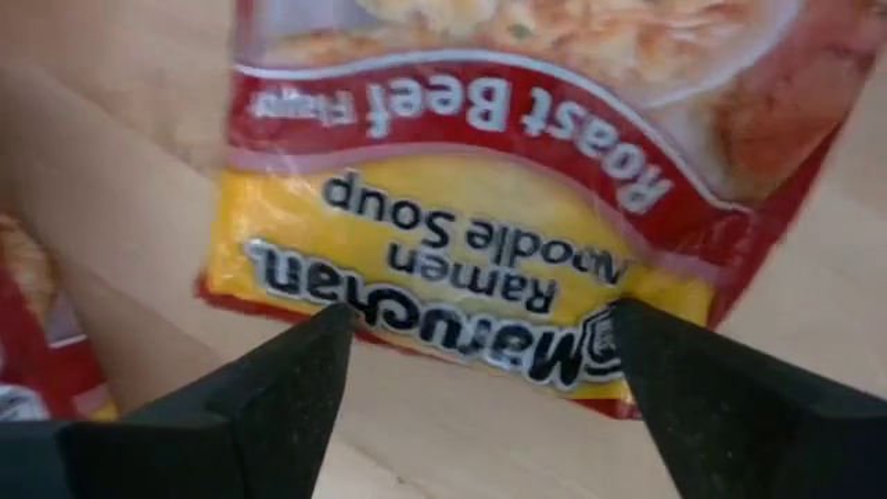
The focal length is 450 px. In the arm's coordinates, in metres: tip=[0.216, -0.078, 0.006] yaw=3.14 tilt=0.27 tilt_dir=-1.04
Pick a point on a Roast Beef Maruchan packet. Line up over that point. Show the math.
Roast Beef Maruchan packet: at (512, 208)
Going straight down, the gripper lands at: (488, 324)
Error right in the image ≈ 0.005 m
Error up in the image ≈ 0.029 m
Image right, in the arm's axes = (cos(yaw), sin(yaw)) = (cos(3.14), sin(3.14)) = (-1.000, 0.002)
Image up, in the arm's axes = (-sin(yaw), cos(yaw)) = (-0.002, -1.000)
Move = error right × image right + error up × image up = 0.005 × (-1.000, 0.002) + 0.029 × (-0.002, -1.000) = (-0.005, -0.029) m
New position = tip + move = (0.216, -0.078) + (-0.005, -0.029) = (0.211, -0.107) m
Distance to move = √((-0.005)² + (-0.029)²) = 0.029 m
Already lined up (within 0.02 m)? 0.029 ≥ 0.02, so no
